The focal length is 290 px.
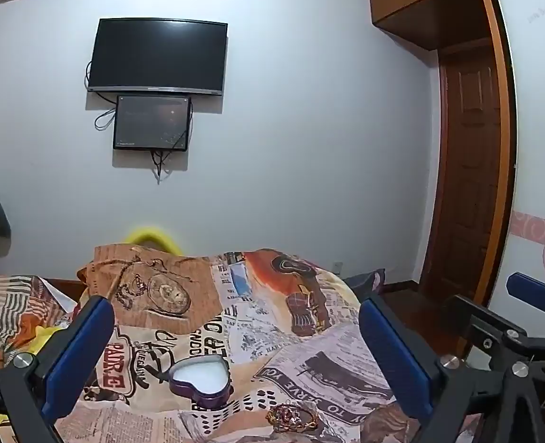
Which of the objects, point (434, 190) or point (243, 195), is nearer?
point (243, 195)

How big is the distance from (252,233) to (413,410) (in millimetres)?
1643

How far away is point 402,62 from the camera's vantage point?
1834 mm

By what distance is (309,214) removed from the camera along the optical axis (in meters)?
1.80

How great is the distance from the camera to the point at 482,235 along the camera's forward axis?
160.9 cm

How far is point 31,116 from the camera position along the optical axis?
111.6 centimetres

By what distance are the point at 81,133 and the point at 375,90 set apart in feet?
6.11

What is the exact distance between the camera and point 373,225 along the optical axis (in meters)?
2.00

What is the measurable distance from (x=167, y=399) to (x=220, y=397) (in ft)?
0.29

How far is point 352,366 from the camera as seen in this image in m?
0.47

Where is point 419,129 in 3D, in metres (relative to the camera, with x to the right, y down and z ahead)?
(1.162, -0.700, 1.992)

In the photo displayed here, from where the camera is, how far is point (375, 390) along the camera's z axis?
0.38 metres

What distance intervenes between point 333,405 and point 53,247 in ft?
5.37

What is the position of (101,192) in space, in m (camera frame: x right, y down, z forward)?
(-0.906, -0.155, 1.360)

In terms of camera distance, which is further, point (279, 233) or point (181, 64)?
point (279, 233)

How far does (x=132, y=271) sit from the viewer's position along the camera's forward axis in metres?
0.70

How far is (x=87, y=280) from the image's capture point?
650 millimetres

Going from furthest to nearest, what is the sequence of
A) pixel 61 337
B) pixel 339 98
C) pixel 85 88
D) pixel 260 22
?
1. pixel 339 98
2. pixel 260 22
3. pixel 85 88
4. pixel 61 337

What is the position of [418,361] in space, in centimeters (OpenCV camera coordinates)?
(4.5, 4.2, 7.3)

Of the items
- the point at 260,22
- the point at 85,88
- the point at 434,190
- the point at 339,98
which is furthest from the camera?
the point at 434,190

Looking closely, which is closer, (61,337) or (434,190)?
(61,337)

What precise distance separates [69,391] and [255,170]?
160.3cm

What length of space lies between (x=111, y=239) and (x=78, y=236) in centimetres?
19.8
